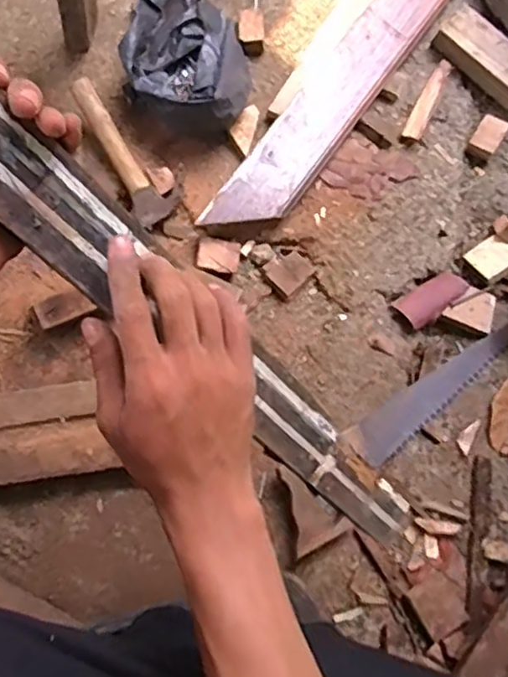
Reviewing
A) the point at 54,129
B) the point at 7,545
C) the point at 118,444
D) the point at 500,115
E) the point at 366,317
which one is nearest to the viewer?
the point at 54,129

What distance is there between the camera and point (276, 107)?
0.889m

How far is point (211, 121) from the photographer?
34.69 inches

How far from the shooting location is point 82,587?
0.797 m

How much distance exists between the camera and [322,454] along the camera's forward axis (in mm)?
562

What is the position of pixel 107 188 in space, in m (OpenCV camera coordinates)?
(-0.202, -0.208, 0.878)

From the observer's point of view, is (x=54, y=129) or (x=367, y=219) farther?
(x=367, y=219)

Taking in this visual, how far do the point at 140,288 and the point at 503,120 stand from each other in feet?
2.561

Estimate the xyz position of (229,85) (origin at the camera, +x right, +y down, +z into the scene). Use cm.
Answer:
(-3.2, -33.3, 83.4)

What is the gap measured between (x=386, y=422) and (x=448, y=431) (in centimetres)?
8.3

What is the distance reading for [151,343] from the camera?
14.38 inches

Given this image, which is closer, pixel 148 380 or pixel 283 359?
pixel 148 380

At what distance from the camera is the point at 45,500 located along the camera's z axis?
2.649 ft

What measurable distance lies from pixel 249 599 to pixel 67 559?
49.1cm

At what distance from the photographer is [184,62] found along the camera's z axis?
0.888 metres

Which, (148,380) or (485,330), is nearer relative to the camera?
(148,380)

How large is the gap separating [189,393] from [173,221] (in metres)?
0.546

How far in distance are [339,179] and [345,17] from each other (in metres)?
0.247

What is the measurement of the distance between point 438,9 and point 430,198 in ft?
0.956

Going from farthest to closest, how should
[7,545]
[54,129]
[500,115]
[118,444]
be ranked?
[500,115] > [7,545] > [118,444] > [54,129]

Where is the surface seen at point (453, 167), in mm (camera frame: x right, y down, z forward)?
(279, -245, 939)

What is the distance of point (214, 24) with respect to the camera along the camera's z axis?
87.9 centimetres

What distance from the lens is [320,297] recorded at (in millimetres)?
890
